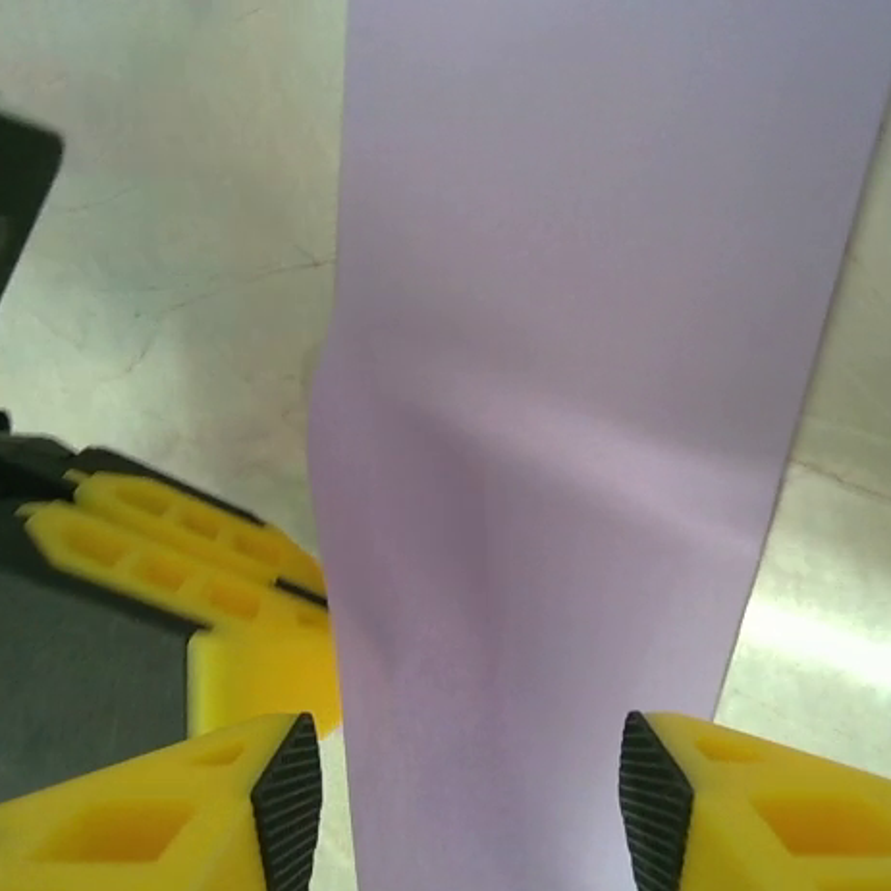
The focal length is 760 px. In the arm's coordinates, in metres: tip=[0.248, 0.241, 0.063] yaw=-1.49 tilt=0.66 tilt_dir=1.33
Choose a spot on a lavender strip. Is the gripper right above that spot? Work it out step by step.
Lavender strip: pixel (583, 386)
Spot straight below the gripper: (651, 594)
Gap right in the picture: about -0.015 m
Gap up in the picture: about 0.036 m
Picture right, in the arm's axes = (cos(yaw), sin(yaw)) = (cos(-1.49), sin(-1.49)) = (0.081, -0.997)
Picture up, in the arm's axes = (-sin(yaw), cos(yaw)) = (0.997, 0.081)
Move = gap right * picture right + gap up * picture up = -0.015 * (0.081, -0.997) + 0.036 * (0.997, 0.081) = (0.035, 0.018) m
New position = tip + move = (0.248, 0.241) + (0.035, 0.018) = (0.283, 0.259) m
Distance to move = sqrt(0.035^2 + 0.018^2) = 0.039 m
Lined up (within 0.02 m)? 0.039 >= 0.02, so no
